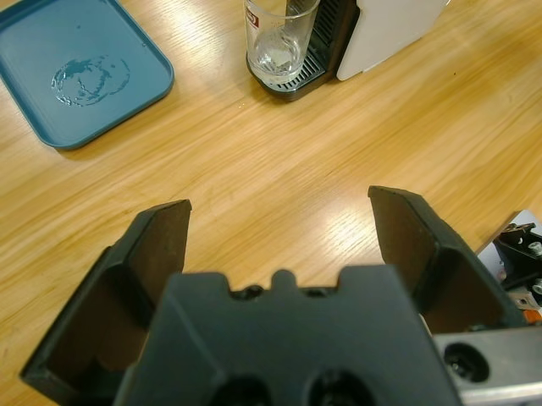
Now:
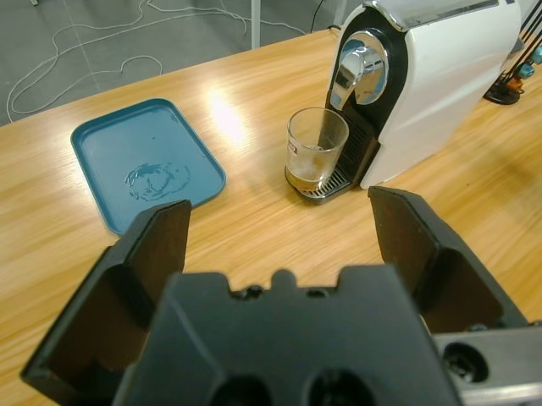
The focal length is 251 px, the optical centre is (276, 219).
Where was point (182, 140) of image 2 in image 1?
[114, 26]
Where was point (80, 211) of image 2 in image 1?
[7, 126]
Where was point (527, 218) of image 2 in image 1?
[511, 111]
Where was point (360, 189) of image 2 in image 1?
[337, 82]
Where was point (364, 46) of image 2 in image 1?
out of view
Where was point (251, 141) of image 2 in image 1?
[202, 23]
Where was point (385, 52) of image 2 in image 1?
out of view
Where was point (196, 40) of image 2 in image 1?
out of view
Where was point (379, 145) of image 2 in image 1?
[358, 12]
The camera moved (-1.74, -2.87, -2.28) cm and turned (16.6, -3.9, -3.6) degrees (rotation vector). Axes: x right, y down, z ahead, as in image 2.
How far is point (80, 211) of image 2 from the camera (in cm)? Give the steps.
In image 1: (7, 126)
Lens distortion: too large to triangulate
Depth ≈ 34.4 cm
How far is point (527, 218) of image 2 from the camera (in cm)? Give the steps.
In image 1: (511, 111)
Lens distortion: too large to triangulate
Depth ≈ 38.0 cm
